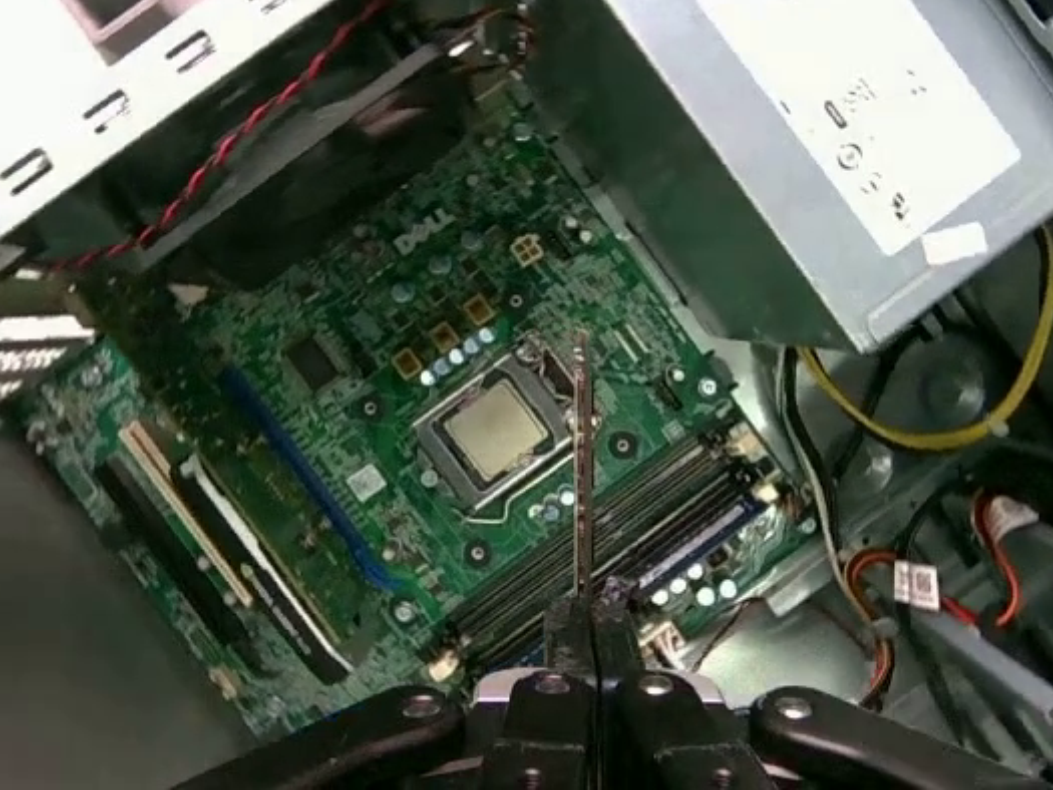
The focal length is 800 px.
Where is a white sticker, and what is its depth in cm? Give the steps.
Position in the image: (815, 17)
Edges: (792, 127), (929, 26)
Span in pixels = √((929 − 792)² + (127 − 26)²) = 170 px
Real span ≈ 4.3 cm
Depth = focal length × real span / span in pixels = 800 × 4.3 / 170 = 20.2 cm
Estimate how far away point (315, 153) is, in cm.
21.2
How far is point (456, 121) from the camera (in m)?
0.263
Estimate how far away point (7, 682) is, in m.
0.245
